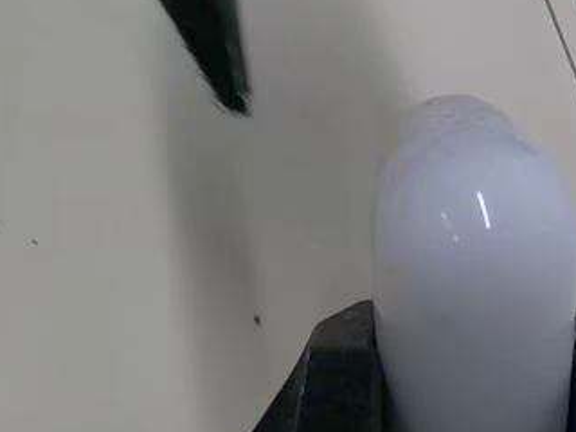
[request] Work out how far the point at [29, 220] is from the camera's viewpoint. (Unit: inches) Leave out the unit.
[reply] 6.8
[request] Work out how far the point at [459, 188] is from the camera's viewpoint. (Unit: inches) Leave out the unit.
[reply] 2.6
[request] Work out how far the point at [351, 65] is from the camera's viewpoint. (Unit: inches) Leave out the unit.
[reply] 9.0
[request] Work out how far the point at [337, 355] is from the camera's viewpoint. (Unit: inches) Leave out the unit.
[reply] 2.8
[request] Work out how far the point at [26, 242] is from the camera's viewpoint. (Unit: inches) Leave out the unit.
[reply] 6.7
